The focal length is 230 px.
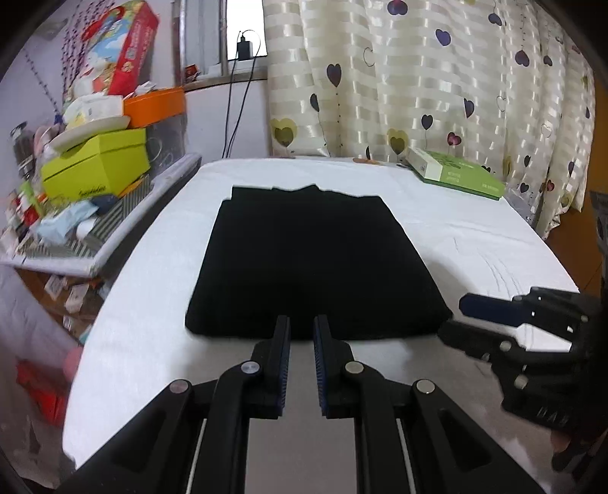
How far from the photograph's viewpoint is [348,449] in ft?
0.374

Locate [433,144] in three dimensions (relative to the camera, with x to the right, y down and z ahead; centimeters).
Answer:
(37.9, -33.4, 52.4)

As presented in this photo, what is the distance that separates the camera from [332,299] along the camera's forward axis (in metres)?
0.182

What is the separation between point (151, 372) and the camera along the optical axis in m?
0.145

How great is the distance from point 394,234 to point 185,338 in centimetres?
23.9

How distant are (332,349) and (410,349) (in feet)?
0.380

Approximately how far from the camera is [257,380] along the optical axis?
7.6 cm

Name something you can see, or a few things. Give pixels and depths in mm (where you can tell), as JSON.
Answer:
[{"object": "heart-patterned curtain", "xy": [437, 76]}, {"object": "cluttered shelf", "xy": [95, 167]}, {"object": "black pants", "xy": [311, 258], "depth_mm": 212}, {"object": "white table", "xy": [475, 235], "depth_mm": 292}]

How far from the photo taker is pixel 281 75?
1.225 ft

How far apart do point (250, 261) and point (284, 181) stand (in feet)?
0.733

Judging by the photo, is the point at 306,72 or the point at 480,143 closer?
the point at 306,72

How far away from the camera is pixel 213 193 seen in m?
0.356

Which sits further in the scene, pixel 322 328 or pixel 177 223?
pixel 177 223

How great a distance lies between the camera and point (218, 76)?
0.462m

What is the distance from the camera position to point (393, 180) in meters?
0.416

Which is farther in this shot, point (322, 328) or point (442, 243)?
point (442, 243)

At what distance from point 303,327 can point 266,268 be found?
63 millimetres

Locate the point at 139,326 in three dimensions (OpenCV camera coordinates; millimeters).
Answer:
(-150, 61, 174)
